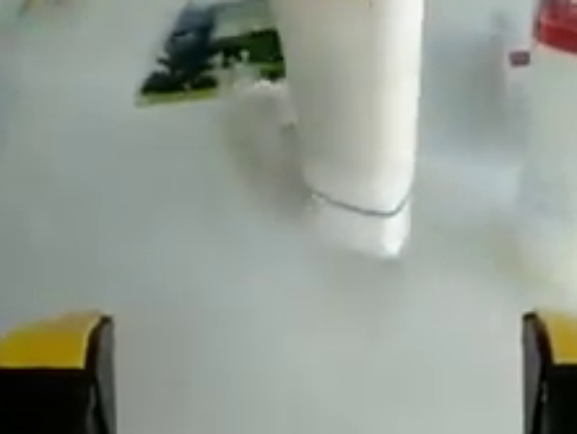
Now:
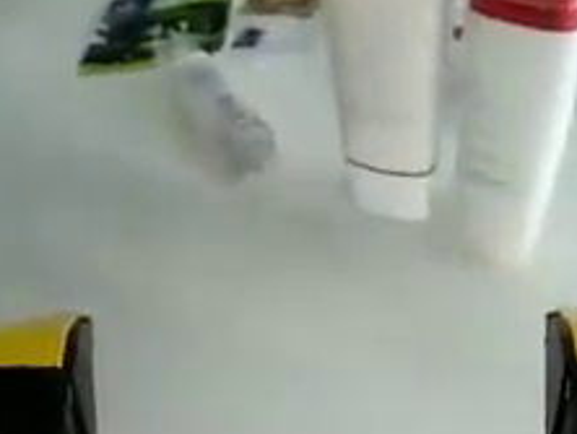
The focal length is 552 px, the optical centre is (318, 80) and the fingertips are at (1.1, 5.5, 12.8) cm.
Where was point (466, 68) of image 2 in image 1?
[529, 97]
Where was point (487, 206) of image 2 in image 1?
[549, 232]
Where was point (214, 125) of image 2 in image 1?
[277, 152]
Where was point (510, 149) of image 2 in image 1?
[575, 176]
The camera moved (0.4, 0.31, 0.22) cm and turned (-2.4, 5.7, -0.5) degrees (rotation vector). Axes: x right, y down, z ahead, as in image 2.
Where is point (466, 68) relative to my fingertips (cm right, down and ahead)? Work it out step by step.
Match in image 1: (529, 97)
Lens distortion: small
Without the rotation = (529, 97) rotated by (2.4, -5.7, 0.5) degrees = (468, 75)
Disparity in y = 75 - 68 = 7 px, too small to triangulate
Depth ≈ 18.0 cm
Right of the camera ≈ 5.0 cm
Down from the camera ≈ -0.4 cm
From the fingertips = (right, down, depth) - fingertips = (5.0, -0.4, 18.0) - (1.1, 5.5, 12.8) = (3.9, -5.9, 5.2) cm
Would closing now pinch that exact spot? no
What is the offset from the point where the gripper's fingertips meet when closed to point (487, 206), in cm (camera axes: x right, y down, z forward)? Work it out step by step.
Match in image 1: (549, 232)
Lens distortion: too large to triangulate
Depth ≈ 20.5 cm
Right of the camera ≈ 6.6 cm
Down from the camera ≈ 5.0 cm
From the fingertips = (right, down, depth) - fingertips = (6.6, 5.0, 20.5) - (1.1, 5.5, 12.8) = (5.5, -0.5, 7.7) cm
Would closing now pinch that exact spot? no
